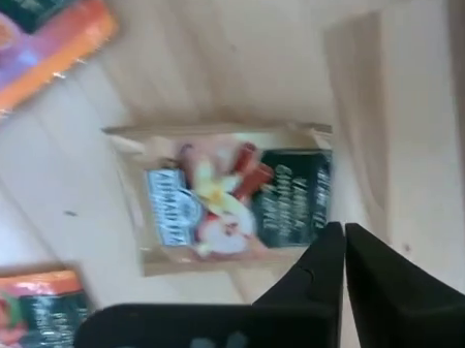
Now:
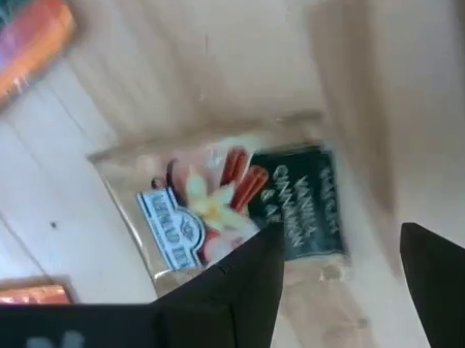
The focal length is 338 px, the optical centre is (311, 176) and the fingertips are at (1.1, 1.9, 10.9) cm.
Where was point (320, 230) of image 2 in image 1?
[306, 225]
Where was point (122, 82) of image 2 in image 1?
[148, 77]
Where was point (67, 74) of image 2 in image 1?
[96, 69]
